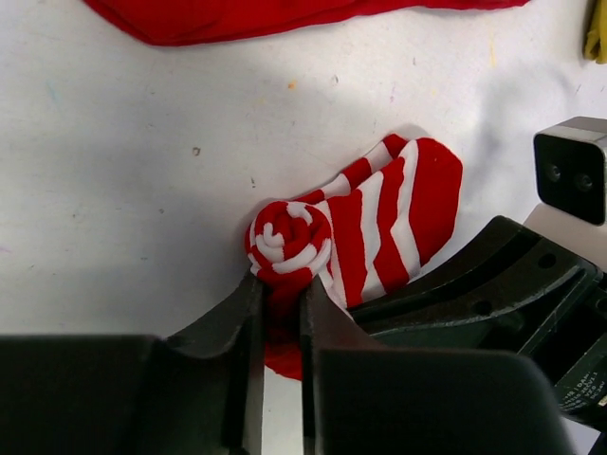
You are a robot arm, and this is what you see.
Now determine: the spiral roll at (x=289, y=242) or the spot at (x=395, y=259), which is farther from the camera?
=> spot at (x=395, y=259)
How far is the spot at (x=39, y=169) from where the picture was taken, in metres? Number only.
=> 0.098
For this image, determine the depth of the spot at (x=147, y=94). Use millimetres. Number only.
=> 108
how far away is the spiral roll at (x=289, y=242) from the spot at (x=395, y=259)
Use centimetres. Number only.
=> 7.6
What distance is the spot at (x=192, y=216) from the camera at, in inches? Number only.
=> 5.1
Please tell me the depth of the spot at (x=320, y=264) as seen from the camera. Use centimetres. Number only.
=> 13.2
